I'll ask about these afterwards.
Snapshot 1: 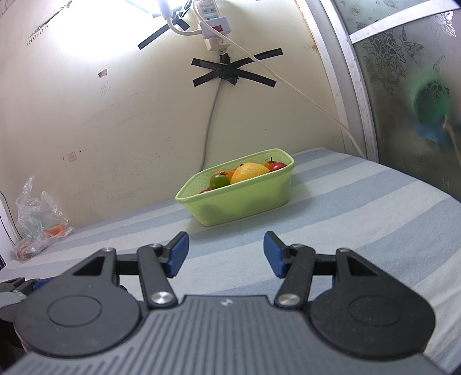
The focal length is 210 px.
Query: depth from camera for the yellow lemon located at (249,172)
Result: Around 29.0 cm.
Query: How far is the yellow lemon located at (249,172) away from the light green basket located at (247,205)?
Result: Around 4.4 cm.
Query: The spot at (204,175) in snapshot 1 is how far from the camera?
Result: Around 43.5 cm.
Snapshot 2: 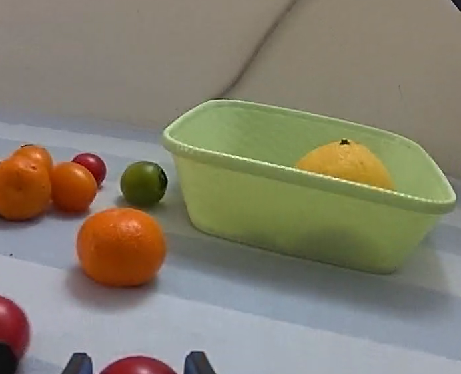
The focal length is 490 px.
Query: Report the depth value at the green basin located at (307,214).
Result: Around 26.8 cm.
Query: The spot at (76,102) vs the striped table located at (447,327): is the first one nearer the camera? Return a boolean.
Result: False
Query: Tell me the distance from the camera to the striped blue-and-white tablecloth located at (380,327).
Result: Around 23.4 cm.
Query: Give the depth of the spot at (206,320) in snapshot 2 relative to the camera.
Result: Around 21.7 cm.
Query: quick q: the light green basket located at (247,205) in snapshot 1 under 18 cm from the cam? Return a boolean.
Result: False
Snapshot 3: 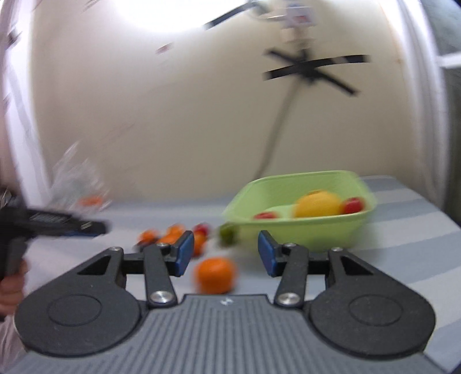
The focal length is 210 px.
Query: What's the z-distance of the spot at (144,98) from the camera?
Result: Around 49.7 cm.
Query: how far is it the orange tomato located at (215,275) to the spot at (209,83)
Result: Around 40.9 cm.
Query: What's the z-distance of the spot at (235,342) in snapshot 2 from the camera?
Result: Around 20.6 cm.
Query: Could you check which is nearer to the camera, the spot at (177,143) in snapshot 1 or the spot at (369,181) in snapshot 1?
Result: The spot at (369,181) in snapshot 1.
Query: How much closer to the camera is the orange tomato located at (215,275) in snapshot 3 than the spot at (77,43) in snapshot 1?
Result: 23.0 cm.
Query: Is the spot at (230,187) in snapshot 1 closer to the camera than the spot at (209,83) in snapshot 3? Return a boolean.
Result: True
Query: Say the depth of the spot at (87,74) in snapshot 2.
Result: Around 53.8 cm.
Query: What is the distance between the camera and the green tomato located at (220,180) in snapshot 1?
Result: Around 31.2 cm.
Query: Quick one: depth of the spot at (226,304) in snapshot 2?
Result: Around 23.2 cm.
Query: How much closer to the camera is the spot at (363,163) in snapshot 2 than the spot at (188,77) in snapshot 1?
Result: 20.2 cm.
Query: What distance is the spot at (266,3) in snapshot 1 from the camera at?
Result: Around 41.6 cm.
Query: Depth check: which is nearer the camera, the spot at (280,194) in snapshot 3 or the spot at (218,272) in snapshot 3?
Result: The spot at (218,272) in snapshot 3.
